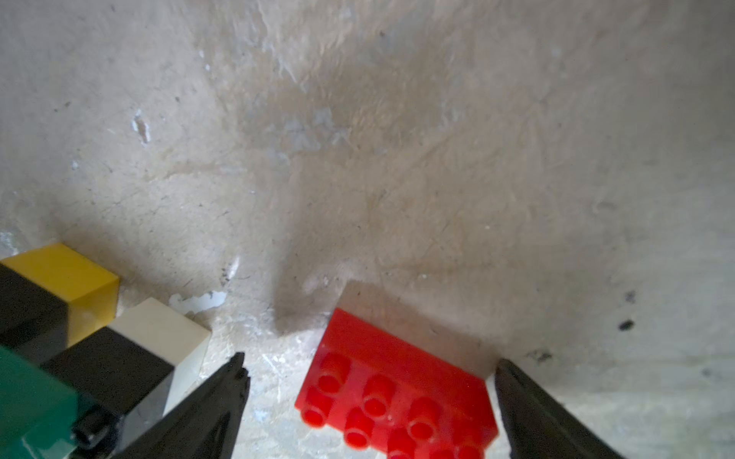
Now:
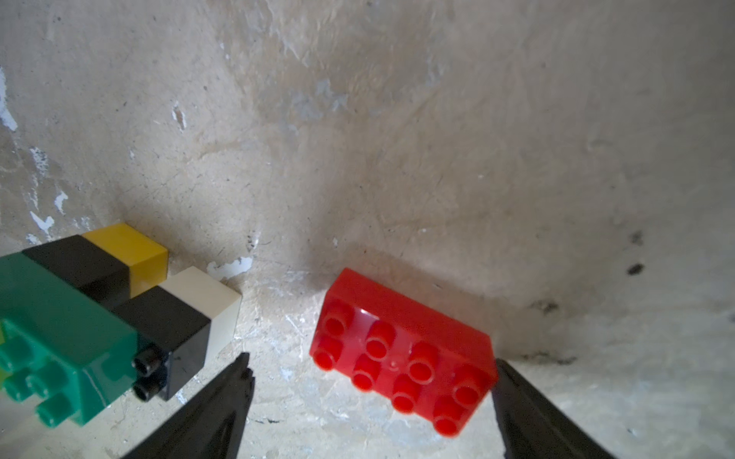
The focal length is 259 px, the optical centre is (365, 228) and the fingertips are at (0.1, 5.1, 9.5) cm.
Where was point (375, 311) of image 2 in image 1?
[373, 363]
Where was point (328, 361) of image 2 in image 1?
[317, 418]
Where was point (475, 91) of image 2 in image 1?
[489, 141]
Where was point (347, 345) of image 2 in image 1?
[339, 400]
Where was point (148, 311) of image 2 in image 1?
[93, 364]
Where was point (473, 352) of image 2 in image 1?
[474, 407]
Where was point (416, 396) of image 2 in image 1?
[413, 452]
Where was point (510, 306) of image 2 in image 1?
[506, 354]
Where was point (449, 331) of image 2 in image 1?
[449, 384]
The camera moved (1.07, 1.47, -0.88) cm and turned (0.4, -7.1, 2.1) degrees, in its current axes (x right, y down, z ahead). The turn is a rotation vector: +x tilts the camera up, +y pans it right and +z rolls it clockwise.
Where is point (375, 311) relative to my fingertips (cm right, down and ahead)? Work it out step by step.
In image 1: (373, 363)
Lens distortion: small
With the camera's turn undone = (373, 363) rotated by (-0.4, 7.1, -2.1) degrees = (411, 366)
Disparity in y = 366 - 311 = 55 px
Pixels from centre = 366 - 228 = 138 px
Depth = (focal length × move down - pixels from centre × move ahead) / disparity = (259 × 1.47 - 138 × (-0.88)) / 55 = (380.73 - (-121.44)) / 55 = 502.17 / 55 = 9.1 cm
Right of the camera ≈ 0.4 cm
Down from the camera ≈ 2.7 cm
Offset = (right, down, depth) - fingertips = (0.4, 2.7, 9.1) - (0.1, 5.1, 9.5) = (0.3, -2.4, -0.4) cm
Between the fingers? no
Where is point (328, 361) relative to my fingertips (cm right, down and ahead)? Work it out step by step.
In image 1: (317, 418)
Lens distortion: small
With the camera's turn undone = (317, 418) rotated by (-0.4, 7.1, -2.1) degrees = (356, 419)
Disparity in y = 419 - 361 = 58 px
Pixels from centre = 419 - 228 = 191 px
Depth = (focal length × move down - pixels from centre × move ahead) / disparity = (259 × 1.47 - 191 × (-0.88)) / 58 = (380.73 - (-168.08)) / 58 = 548.81 / 58 = 9.5 cm
Right of the camera ≈ -1.4 cm
Down from the camera ≈ 4.6 cm
Offset = (right, down, depth) - fingertips = (-1.4, 4.6, 9.5) - (0.1, 5.1, 9.5) = (-1.5, -0.5, 0.0) cm
Between the fingers? yes
